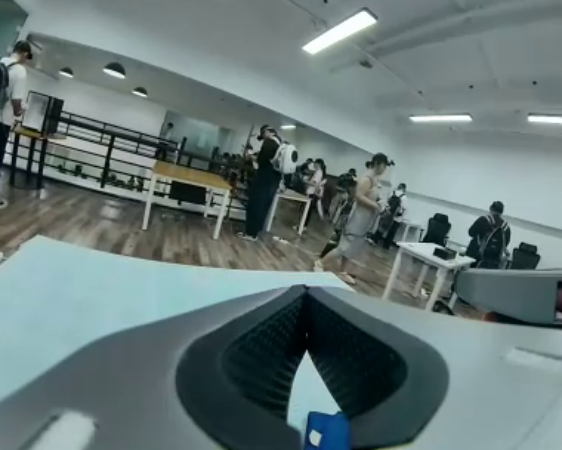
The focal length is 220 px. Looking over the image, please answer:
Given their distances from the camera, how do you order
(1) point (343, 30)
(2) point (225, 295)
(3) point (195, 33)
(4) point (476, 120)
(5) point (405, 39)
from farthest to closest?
(4) point (476, 120) > (3) point (195, 33) > (5) point (405, 39) > (1) point (343, 30) > (2) point (225, 295)

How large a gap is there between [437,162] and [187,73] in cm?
528.9

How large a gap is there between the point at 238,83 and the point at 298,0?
5.137ft

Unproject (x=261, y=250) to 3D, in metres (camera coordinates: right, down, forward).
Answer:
(-0.263, 0.343, 2.984)

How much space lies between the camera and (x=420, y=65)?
98.70 inches

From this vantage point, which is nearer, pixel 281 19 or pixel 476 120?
pixel 281 19

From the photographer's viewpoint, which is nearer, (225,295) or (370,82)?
(225,295)

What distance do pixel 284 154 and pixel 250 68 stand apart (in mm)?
1753

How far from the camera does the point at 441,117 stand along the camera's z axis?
9.720 feet

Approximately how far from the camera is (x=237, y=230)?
3484 millimetres

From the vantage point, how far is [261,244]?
3198 millimetres

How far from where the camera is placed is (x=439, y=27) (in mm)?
1594

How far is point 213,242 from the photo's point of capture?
2796 millimetres

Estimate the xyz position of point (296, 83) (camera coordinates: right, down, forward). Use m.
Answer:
(0.244, -2.530, 3.481)

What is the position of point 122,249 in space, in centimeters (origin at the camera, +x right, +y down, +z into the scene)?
(-147.4, 27.8, 191.3)

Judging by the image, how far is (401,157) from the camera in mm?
4940

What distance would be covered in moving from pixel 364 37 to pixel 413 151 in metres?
3.220

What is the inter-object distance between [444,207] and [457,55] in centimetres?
319.2

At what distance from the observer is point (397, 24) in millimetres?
1900

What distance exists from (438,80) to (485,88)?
80.1cm

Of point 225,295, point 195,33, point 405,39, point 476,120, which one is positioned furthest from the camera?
point 476,120

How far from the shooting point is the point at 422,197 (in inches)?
180.69

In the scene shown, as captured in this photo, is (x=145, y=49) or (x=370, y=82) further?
(x=370, y=82)
